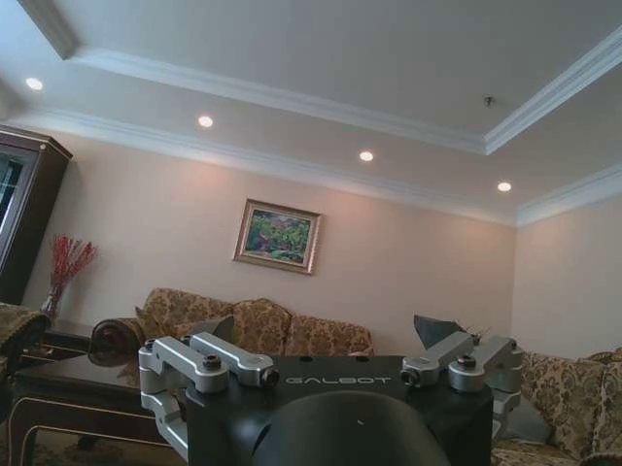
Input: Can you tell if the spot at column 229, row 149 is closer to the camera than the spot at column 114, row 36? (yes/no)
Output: No
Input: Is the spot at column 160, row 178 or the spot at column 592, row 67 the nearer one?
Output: The spot at column 592, row 67
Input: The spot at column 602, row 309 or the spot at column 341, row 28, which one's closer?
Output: The spot at column 341, row 28
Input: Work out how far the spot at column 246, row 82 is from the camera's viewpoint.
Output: 9.9 feet
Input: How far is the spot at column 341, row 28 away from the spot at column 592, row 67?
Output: 4.8 feet
